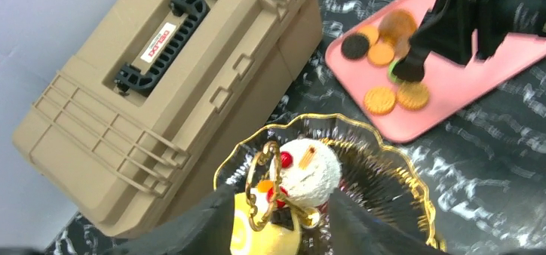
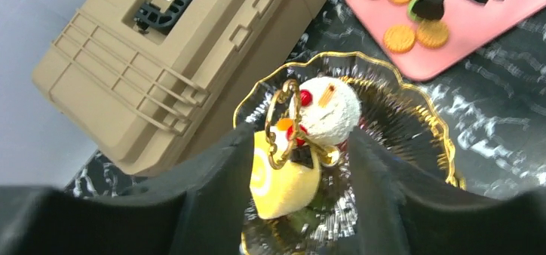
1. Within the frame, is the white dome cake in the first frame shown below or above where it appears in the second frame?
below
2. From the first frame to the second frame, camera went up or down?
down
